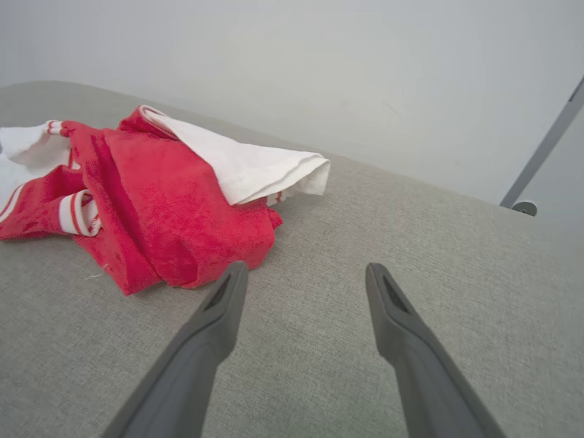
Operator: Depth estimate for pixel column 493, row 97, please. (in inches) Answer in JSON.
Robot: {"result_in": 17.9}
Operator: Which is the more distant of pixel column 415, row 151 and pixel column 344, row 184? Answer in JSON.
Robot: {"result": "pixel column 415, row 151"}
Operator: Can you estimate how far pixel column 137, row 151 is from pixel column 493, row 97, in inches? Answer in JSON.
Robot: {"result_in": 20.0}
Operator: closer one? pixel column 441, row 100 / pixel column 137, row 151
Answer in JSON.
Robot: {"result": "pixel column 137, row 151"}
Operator: What's the depth to pixel column 545, row 300, in inches? Answer in JSON.
Robot: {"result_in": 9.7}
Operator: Please report the distance between the lens and pixel column 575, row 156. (in inches) Answer in JSON.
Robot: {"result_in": 18.4}
Operator: I want to know how far pixel column 441, row 100 is from pixel column 545, row 300. (in inches) Answer in JSON.
Robot: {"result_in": 14.1}
